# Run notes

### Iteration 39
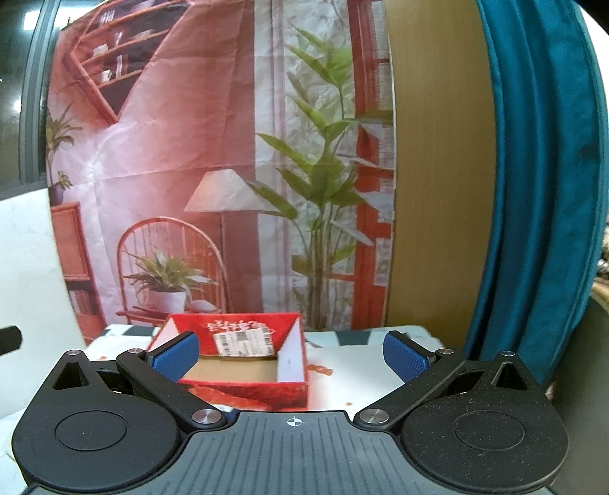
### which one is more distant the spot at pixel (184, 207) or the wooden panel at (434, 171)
spot at pixel (184, 207)

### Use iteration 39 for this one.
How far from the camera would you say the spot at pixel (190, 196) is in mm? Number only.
784

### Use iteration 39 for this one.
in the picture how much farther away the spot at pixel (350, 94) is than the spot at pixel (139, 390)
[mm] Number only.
602


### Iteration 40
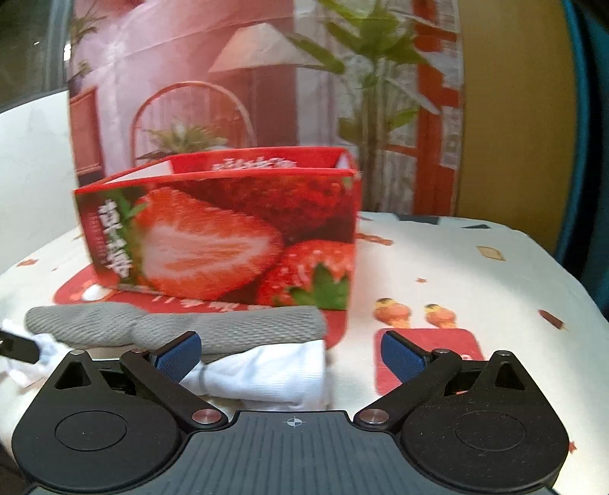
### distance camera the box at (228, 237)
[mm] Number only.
240

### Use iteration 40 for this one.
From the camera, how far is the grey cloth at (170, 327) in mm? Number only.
198

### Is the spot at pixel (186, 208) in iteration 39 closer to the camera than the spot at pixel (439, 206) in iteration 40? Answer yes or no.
no

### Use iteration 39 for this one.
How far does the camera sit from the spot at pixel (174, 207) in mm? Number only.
797

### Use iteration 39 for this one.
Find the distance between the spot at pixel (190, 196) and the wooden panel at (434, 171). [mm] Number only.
689

